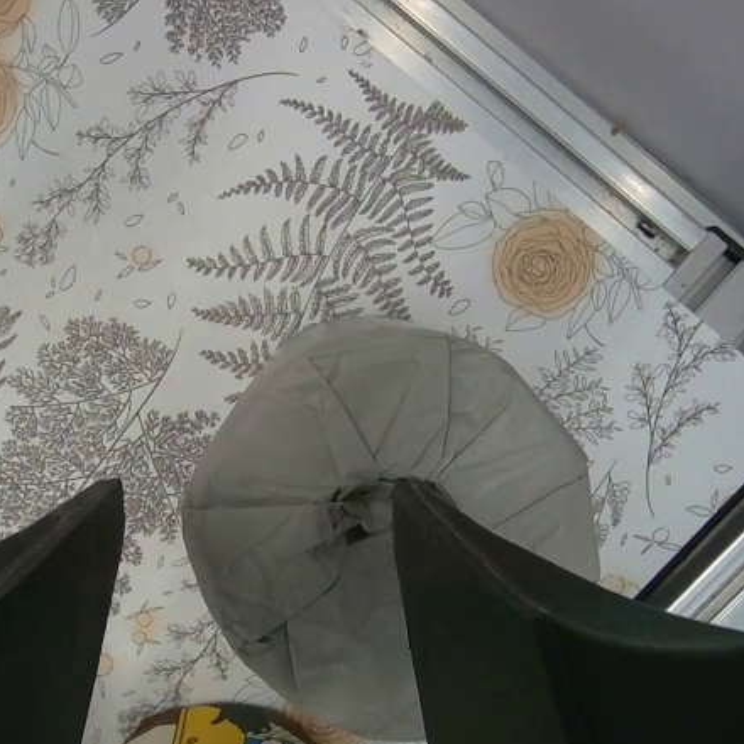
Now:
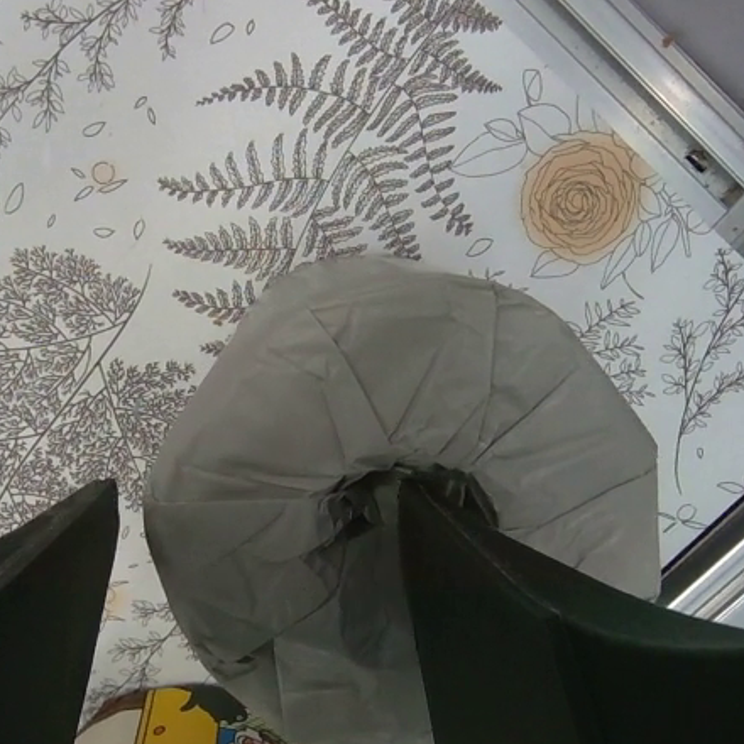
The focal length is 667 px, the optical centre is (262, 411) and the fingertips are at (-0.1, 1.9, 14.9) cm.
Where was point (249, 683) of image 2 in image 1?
[268, 661]
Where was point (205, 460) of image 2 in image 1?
[228, 477]
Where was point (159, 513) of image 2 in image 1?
[192, 520]
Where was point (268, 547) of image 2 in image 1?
[279, 545]
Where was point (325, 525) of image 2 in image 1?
[326, 527]
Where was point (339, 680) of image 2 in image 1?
[341, 655]
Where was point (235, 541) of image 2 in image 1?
[253, 541]
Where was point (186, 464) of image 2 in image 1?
[214, 481]
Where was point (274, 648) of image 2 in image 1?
[288, 629]
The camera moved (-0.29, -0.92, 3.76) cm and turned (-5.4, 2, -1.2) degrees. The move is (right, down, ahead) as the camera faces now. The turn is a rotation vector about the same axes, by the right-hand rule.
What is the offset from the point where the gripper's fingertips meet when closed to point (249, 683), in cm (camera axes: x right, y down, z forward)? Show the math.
Same point in image 1: (268, 661)
Lens distortion: small
Without the rotation = (268, 661) rotated by (5.4, -2, 1.2) degrees = (240, 591)
Disparity in y = 591 - 683 = -92 px
Pixels from centre = 591 - 411 = 180 px
Depth = (focal length * move down - pixels from centre * move ahead) / disparity = (667 * (-0.92) - 180 * 3.76) / (-92) = (-613.64 - 676.8) / (-92) = -1290.44 / (-92) = 14.0 cm
Right of the camera = (x - centre x) * depth / focal length = (249 - 262) * 14.0 / 667 = -0.3 cm
Down from the camera = (y - centre y) * depth / focal length = (683 - 411) * 14.0 / 667 = 5.7 cm
From the fingertips = (right, down, depth) - fingertips = (-0.3, 5.7, 14.0) - (-0.1, 1.9, 14.9) = (-0.2, 3.8, -0.9) cm
If I closed now, would that point be between the fingertips? maybe
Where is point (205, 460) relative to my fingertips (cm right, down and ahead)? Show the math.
Same point in image 1: (228, 477)
Lens distortion: small
Without the rotation = (228, 477) rotated by (5.4, -2, 1.2) degrees = (204, 413)
Disparity in y = 413 - 460 = -47 px
Pixels from centre = 413 - 411 = 2 px
Depth = (focal length * move down - pixels from centre * move ahead) / disparity = (667 * (-0.92) - 2 * 3.76) / (-47) = (-613.64 - 7.52) / (-47) = -621.16 / (-47) = 13.2 cm
Right of the camera = (x - centre x) * depth / focal length = (205 - 262) * 13.2 / 667 = -1.1 cm
Down from the camera = (y - centre y) * depth / focal length = (460 - 411) * 13.2 / 667 = 1.0 cm
From the fingertips = (right, down, depth) - fingertips = (-1.1, 1.0, 13.2) - (-0.1, 1.9, 14.9) = (-1.0, -0.9, -1.7) cm
If I closed now, would that point be between the fingertips? no
